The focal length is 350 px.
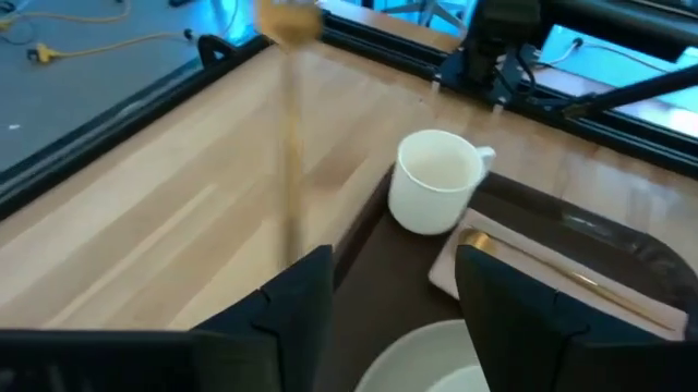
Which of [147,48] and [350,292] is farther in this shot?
[147,48]

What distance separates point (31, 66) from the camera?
2.04 metres

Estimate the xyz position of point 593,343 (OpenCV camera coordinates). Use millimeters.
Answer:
(37, 22, 53)

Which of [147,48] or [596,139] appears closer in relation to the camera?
[596,139]

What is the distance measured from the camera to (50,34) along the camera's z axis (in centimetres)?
226.0

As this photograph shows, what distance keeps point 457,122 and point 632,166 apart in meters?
0.25

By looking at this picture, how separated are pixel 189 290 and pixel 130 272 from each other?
0.219 ft

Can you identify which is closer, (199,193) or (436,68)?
(199,193)

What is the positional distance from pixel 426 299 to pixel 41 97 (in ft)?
7.86

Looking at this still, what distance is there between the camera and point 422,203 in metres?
0.36

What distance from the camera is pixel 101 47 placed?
2206mm

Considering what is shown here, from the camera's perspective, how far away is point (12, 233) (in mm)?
380

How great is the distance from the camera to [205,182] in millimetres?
441

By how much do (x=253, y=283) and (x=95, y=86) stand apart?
2.21 m

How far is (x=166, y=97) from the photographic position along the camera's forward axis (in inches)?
20.31

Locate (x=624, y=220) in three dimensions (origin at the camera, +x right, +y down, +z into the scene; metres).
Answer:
(0.343, 0.026, 0.440)

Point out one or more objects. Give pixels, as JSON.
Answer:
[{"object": "mug", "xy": [437, 179]}]

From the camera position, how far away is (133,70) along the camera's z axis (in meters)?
2.08
